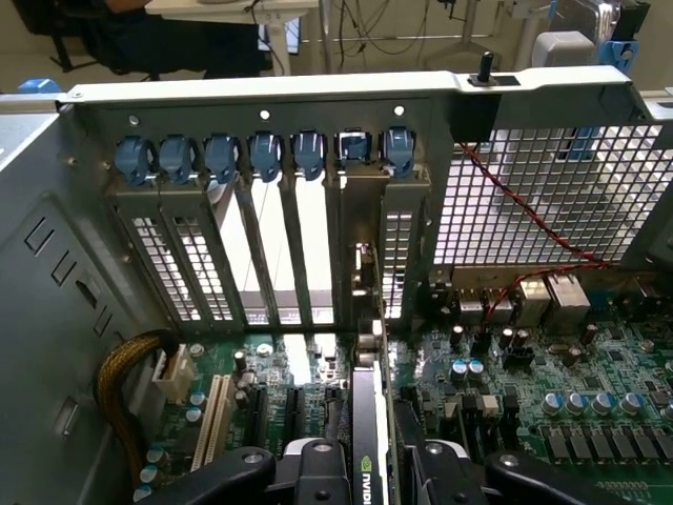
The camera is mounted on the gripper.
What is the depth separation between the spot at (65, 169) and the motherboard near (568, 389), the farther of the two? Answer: Estimated 0.061 m.
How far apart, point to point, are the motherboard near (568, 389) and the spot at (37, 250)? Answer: Around 0.263 m, point to point.
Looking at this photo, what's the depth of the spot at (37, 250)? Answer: It's about 0.152 m away.
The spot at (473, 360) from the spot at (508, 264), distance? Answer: They're about 0.061 m apart.
